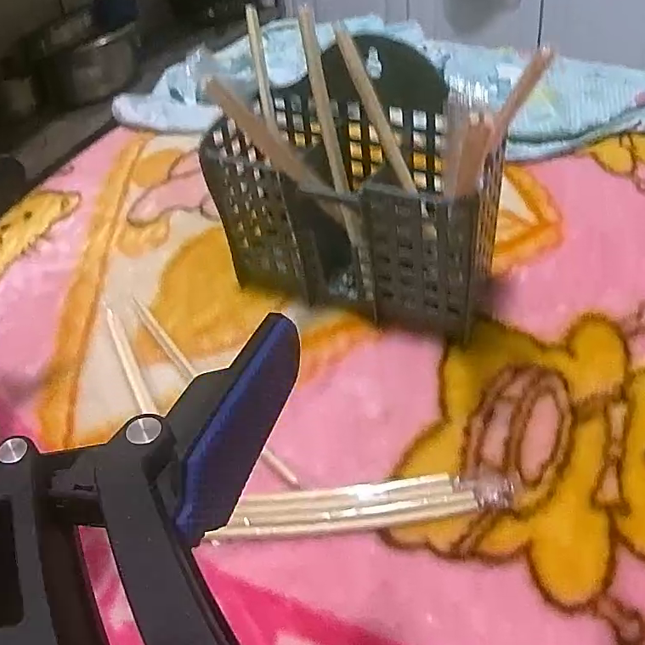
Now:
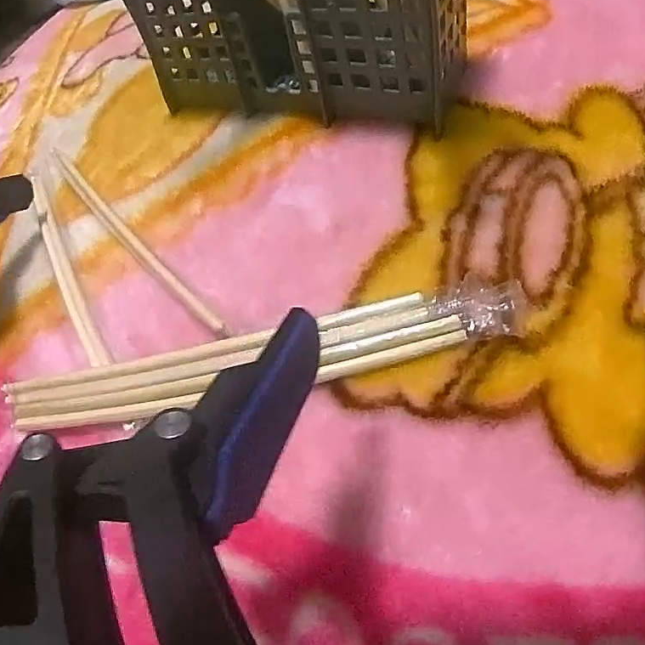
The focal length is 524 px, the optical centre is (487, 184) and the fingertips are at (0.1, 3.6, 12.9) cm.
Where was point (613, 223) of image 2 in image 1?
[591, 429]
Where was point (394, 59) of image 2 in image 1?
[438, 290]
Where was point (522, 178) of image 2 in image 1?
[526, 389]
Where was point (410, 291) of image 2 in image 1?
[440, 471]
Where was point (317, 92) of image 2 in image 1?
[371, 300]
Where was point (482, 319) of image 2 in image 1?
[490, 495]
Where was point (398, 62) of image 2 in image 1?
[440, 293]
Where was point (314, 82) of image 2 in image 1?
[370, 293]
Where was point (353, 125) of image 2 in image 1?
[397, 329]
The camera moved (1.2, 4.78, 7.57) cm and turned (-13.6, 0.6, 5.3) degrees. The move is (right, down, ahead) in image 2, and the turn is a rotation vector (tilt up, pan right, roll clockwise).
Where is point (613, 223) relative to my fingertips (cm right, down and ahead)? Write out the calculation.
In image 1: (591, 429)
Lens distortion: too large to triangulate
Depth ≈ 20.9 cm
Right of the camera = (x − centre x) × depth ÷ focal length = (613 − 487) × 20.9 ÷ 524 = 5.0 cm
Down from the camera = (y − centre y) × depth ÷ focal length = (223 − 184) × 20.9 ÷ 524 = 1.6 cm
Offset = (right, down, depth) − fingertips = (5.0, 1.6, 20.9) − (0.1, 3.6, 12.9) = (4.9, -2.0, 8.0) cm
Would the fingertips close on that exact spot? no
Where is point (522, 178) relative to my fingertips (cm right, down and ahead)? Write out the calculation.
In image 1: (526, 389)
Lens distortion: too large to triangulate
Depth ≈ 22.8 cm
Right of the camera = (x − centre x) × depth ÷ focal length = (522 − 487) × 22.8 ÷ 524 = 1.5 cm
Down from the camera = (y − centre y) × depth ÷ focal length = (178 − 184) × 22.8 ÷ 524 = -0.3 cm
Offset = (right, down, depth) − fingertips = (1.5, -0.3, 22.8) − (0.1, 3.6, 12.9) = (1.4, -3.9, 9.9) cm
Would the fingertips close on that exact spot? no
